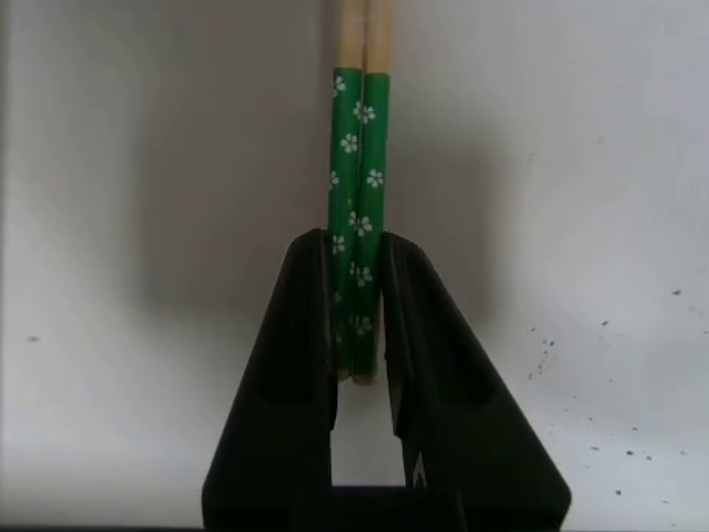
Q1. What's the depth to the spot at pixel (674, 110)?
A1. 139 millimetres.

Q2. What's the depth to the spot at pixel (125, 73)?
A2. 131 millimetres.

Q3. What's the depth to the spot at pixel (575, 259)?
A3. 149 millimetres.

Q4. What's the depth to the spot at pixel (464, 96)?
A4. 140 millimetres.

Q5. What's the depth to the spot at pixel (631, 201)?
A5. 146 millimetres.

Q6. What's the depth to the spot at pixel (490, 275)?
A6. 146 millimetres.

